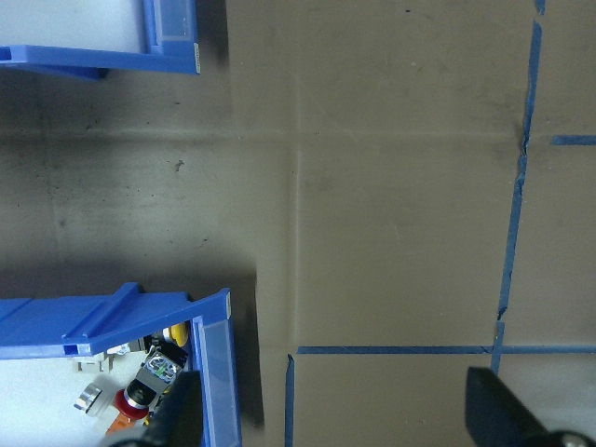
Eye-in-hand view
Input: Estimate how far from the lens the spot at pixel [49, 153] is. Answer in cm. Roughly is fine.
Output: The spot at pixel [49, 153] sits about 44 centimetres away.
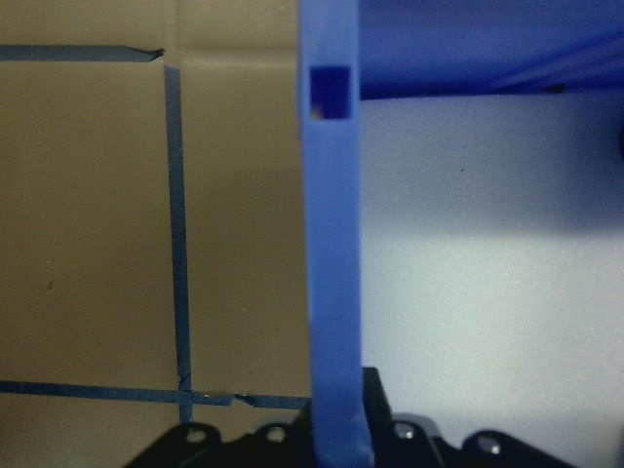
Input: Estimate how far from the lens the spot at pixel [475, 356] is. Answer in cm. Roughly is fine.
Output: The spot at pixel [475, 356] sits about 23 centimetres away.
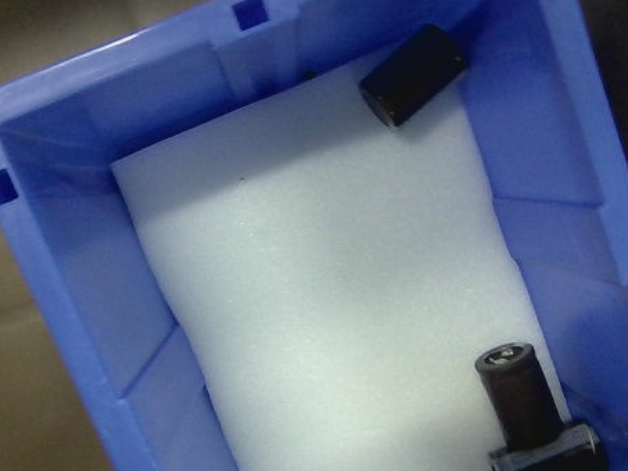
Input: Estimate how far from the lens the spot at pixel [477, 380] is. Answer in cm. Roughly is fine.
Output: The spot at pixel [477, 380] sits about 32 centimetres away.
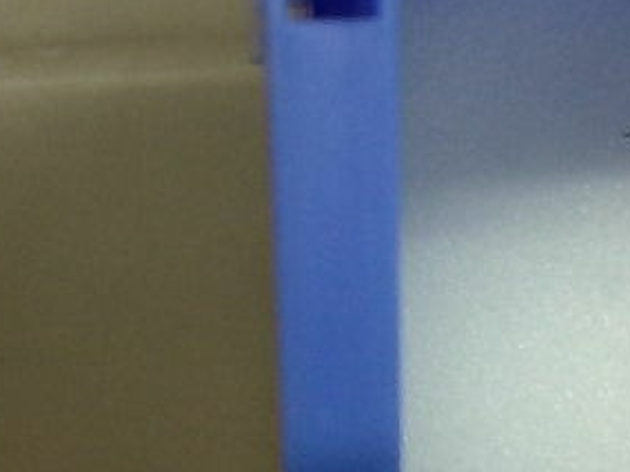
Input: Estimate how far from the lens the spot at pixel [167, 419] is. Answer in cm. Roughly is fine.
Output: The spot at pixel [167, 419] sits about 29 centimetres away.
